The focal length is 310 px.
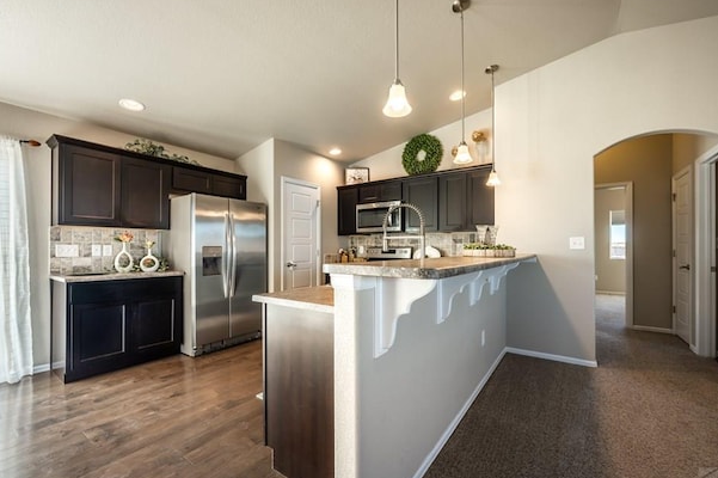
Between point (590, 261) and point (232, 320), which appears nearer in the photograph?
point (590, 261)

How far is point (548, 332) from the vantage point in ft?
10.5

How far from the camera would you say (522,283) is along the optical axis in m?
3.33

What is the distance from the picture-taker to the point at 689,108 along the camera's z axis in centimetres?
265

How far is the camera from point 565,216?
10.2 feet

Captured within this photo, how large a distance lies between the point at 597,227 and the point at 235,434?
27.9ft

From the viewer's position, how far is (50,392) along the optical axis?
259 centimetres

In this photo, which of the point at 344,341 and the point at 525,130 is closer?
the point at 344,341

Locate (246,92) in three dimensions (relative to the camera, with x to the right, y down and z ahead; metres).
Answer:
(-1.07, -1.39, 3.03)

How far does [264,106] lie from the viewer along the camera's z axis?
3321mm

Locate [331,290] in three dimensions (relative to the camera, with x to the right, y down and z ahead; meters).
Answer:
(-0.15, 0.30, 1.77)

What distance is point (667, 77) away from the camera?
2.73 meters

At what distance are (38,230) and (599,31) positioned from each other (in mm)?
5498

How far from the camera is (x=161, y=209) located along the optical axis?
359cm

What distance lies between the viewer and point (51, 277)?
3016mm

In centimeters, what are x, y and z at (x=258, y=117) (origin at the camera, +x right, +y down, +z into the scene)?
(-111, -134, 352)

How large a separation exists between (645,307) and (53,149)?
23.5 ft

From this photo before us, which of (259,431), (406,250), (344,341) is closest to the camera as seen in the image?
(344,341)

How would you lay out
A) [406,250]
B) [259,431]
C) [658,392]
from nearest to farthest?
[259,431], [658,392], [406,250]

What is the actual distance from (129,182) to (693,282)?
6197 millimetres

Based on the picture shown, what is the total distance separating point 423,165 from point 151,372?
3.93m

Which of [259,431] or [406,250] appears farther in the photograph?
[406,250]

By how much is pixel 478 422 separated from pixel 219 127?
381 centimetres
